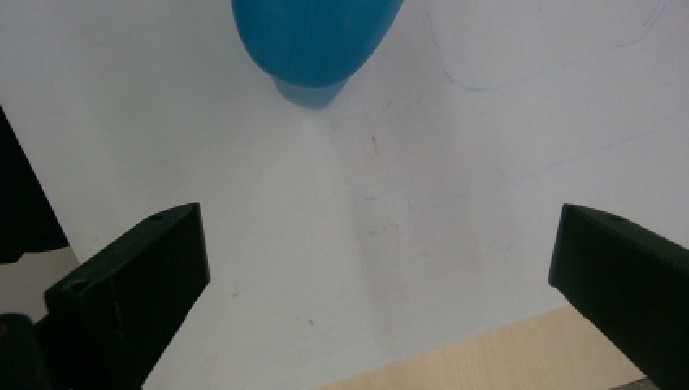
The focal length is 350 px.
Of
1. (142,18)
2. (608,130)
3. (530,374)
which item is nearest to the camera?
(142,18)

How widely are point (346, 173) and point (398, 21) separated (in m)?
0.11

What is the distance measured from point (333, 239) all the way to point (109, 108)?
18.4cm

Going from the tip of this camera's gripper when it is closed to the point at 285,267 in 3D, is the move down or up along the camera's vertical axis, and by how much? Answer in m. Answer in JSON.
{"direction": "down", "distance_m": 0.050}

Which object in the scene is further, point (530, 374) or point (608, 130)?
point (530, 374)

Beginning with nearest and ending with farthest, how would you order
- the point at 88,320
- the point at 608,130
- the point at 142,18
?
the point at 88,320 < the point at 142,18 < the point at 608,130

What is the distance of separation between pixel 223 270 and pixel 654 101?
0.36 meters

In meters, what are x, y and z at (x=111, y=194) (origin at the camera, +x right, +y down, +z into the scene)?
(-0.169, 0.000, 0.255)

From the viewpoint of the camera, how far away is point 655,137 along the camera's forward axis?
0.28m

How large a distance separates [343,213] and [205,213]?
0.10m

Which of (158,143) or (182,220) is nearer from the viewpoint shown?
(182,220)

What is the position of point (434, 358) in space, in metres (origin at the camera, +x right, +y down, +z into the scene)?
(0.077, 0.139, 0.298)

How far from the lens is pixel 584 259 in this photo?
83mm

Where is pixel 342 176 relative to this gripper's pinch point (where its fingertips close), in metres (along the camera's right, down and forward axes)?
(-0.010, -0.020, 0.152)

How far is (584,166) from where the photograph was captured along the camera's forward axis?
0.903ft

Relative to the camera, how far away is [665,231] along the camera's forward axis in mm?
290

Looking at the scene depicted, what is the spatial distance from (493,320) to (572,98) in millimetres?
187

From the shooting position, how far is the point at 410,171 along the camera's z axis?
0.27 metres

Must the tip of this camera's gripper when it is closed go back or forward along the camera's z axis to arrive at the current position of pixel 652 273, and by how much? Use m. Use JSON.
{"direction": "back", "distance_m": 0.046}

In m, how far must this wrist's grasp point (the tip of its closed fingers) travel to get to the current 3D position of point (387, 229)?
0.17

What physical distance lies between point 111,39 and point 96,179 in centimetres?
9.7

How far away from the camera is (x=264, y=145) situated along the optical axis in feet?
0.84

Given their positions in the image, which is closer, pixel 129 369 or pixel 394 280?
pixel 129 369

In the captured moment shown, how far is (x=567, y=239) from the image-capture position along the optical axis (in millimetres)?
88

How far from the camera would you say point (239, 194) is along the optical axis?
261 millimetres

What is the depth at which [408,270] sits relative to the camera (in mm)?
282

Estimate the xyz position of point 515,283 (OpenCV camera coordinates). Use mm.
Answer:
(142, 73, 290)
